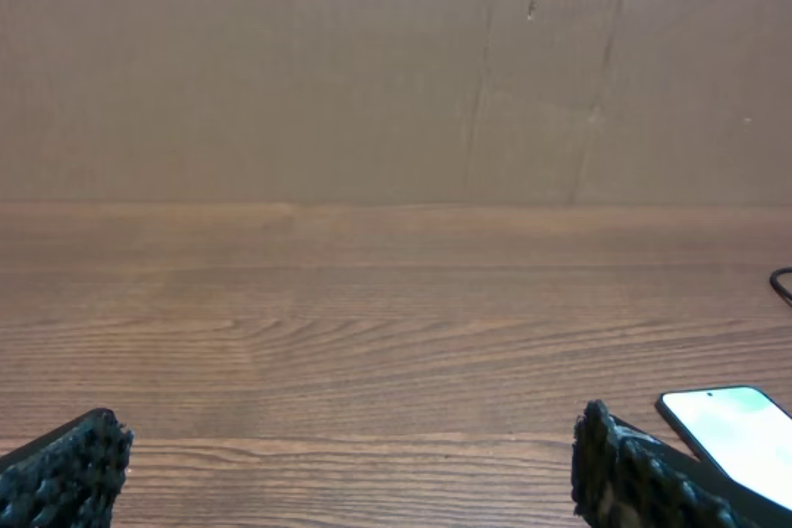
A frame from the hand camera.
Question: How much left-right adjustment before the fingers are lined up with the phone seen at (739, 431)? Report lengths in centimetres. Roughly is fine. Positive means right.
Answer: +24

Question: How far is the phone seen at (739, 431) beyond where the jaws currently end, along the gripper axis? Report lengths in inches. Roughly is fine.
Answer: 6

